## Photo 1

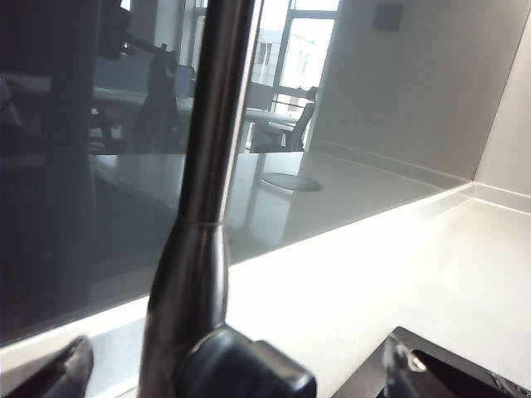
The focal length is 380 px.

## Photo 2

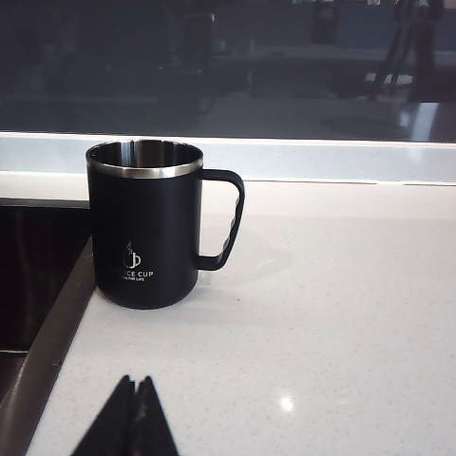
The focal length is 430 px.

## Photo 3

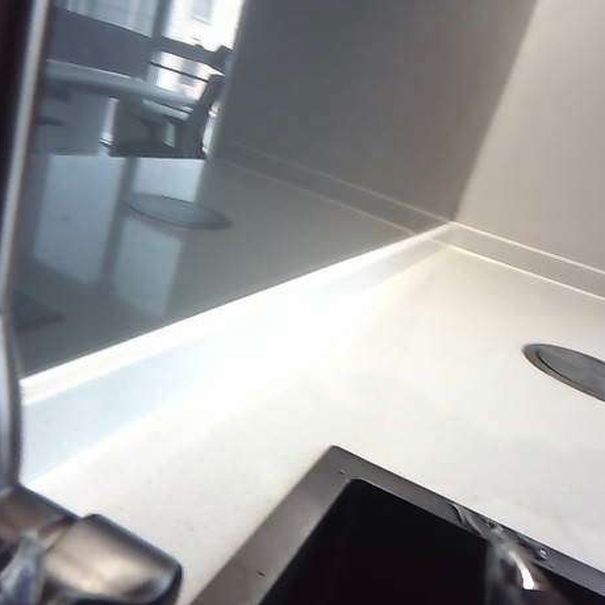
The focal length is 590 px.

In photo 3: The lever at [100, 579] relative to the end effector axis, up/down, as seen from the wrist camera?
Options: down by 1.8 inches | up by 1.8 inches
down by 1.8 inches

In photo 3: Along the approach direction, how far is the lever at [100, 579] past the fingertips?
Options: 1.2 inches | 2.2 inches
1.2 inches

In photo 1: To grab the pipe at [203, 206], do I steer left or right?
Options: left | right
left

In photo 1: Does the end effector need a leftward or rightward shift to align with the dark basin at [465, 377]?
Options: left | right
right

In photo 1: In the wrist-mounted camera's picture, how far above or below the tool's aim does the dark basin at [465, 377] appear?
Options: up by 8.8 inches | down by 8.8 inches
down by 8.8 inches

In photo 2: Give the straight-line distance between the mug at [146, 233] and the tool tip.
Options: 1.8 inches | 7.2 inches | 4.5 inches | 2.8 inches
7.2 inches

